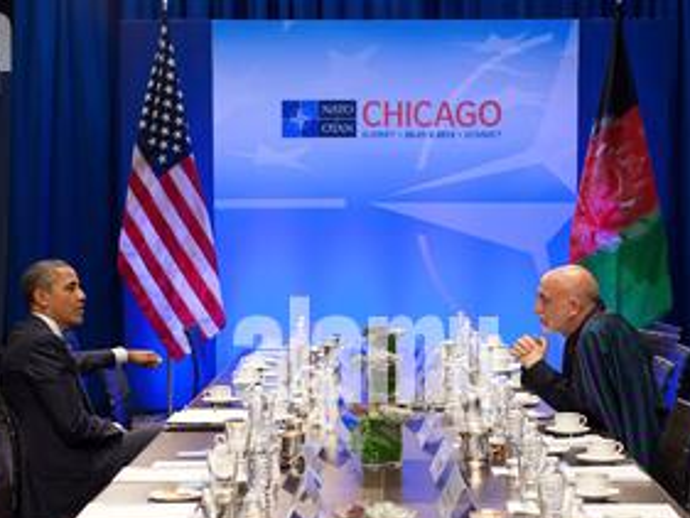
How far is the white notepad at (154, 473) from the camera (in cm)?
454.3
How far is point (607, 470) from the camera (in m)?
4.58
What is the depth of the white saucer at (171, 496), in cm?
415.6
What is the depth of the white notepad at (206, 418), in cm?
585.5
